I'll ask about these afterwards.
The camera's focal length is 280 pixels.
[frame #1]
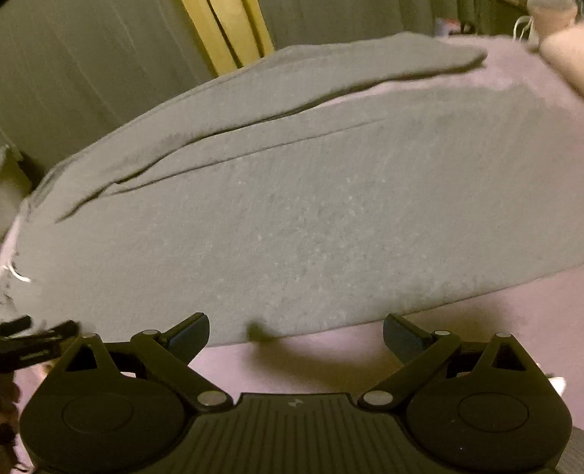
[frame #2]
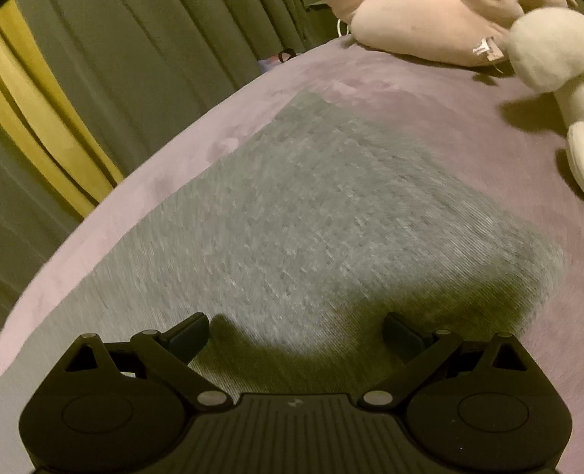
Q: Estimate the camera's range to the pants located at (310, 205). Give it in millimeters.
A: 176 mm
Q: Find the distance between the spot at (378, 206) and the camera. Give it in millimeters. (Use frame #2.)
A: 163 mm
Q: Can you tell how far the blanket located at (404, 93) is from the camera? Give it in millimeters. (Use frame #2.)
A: 239 mm
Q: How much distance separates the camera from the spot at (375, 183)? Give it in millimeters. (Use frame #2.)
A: 172 mm
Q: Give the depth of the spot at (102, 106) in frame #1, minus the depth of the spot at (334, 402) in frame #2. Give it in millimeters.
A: 811 mm
